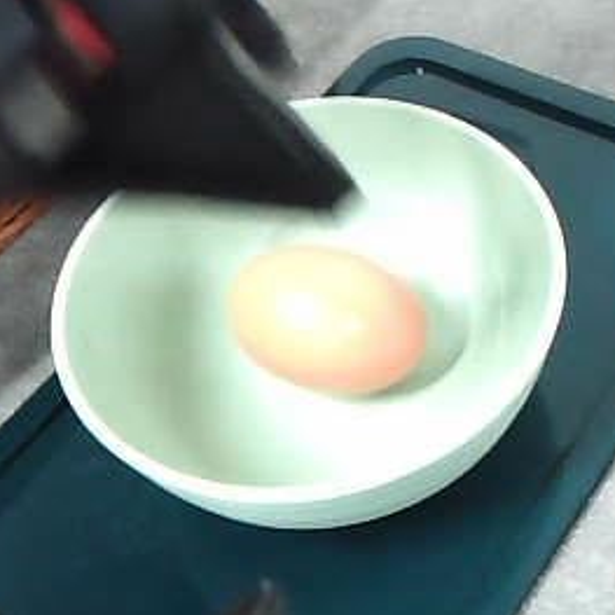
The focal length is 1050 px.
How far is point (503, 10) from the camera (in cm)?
42.4
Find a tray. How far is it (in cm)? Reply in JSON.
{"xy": [47, 567], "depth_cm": 30.1}
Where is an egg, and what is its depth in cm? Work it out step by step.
Position in the image: (323, 319)
Opposite edges: (230, 294), (423, 342)
Apparent size = sqrt((423 - 230)^2 + (342 - 294)^2) = 199 px
Physical size: about 5.9 cm
Depth = focal length * physical size / apparent size = 1050 * 5.9 / 199 = 31.1 cm
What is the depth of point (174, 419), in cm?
29.9
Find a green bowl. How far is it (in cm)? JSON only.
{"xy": [267, 450], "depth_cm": 30.8}
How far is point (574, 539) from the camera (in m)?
0.296
